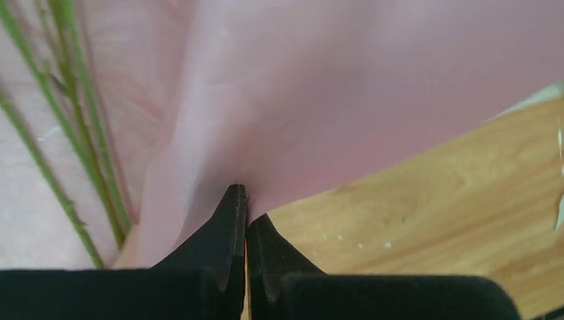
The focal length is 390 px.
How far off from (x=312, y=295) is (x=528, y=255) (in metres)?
0.442

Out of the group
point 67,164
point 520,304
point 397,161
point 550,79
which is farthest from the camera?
point 520,304

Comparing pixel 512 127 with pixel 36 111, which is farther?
pixel 512 127

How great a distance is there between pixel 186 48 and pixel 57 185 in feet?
0.429

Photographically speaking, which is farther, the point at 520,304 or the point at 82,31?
the point at 520,304

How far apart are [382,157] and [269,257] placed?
25.6 centimetres

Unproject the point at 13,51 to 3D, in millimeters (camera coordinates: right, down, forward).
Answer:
(-173, -70, 234)

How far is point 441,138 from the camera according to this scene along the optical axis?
0.341 m

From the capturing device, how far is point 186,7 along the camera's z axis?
25.9 cm

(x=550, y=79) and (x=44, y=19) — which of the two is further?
(x=550, y=79)

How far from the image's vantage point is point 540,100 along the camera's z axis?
1.196 ft

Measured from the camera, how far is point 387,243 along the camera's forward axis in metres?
0.348

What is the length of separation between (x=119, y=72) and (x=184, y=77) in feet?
0.144

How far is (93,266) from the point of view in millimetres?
277

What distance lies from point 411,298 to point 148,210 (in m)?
0.258

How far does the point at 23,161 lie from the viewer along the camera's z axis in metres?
0.249

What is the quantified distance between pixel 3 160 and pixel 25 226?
49mm

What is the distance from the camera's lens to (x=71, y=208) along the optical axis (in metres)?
0.265

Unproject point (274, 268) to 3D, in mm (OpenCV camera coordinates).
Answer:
(-2, 23, 82)

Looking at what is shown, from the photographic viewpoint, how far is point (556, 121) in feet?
1.227

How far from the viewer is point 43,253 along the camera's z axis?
0.871 ft

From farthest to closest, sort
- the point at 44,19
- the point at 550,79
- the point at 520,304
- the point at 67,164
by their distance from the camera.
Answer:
the point at 520,304 → the point at 550,79 → the point at 67,164 → the point at 44,19

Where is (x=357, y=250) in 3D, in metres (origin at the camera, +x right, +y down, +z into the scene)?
(0.063, 0.077, 0.341)
